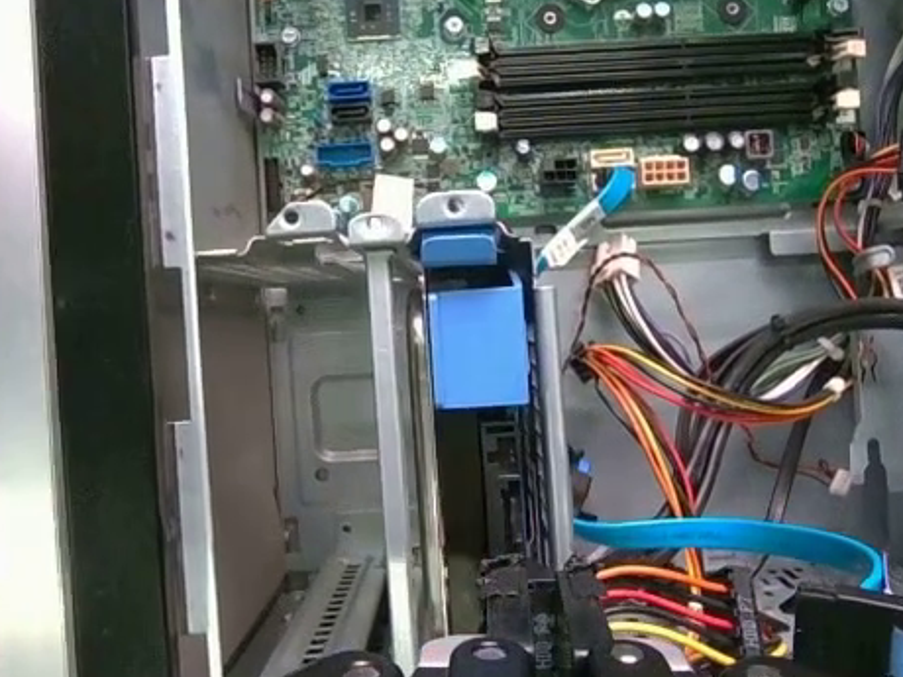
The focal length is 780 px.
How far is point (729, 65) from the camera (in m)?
0.317
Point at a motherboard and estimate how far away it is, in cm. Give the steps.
Pixel: (513, 12)
Edges: (254, 23), (850, 23)
Size in the image = 850 - 254 = 596 px
True size ≈ 24.8 cm
Distance = focal length · true size / size in the image = 780 · 24.8 / 596 = 32.5 cm
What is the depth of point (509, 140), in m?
0.318
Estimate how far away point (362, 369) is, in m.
0.332
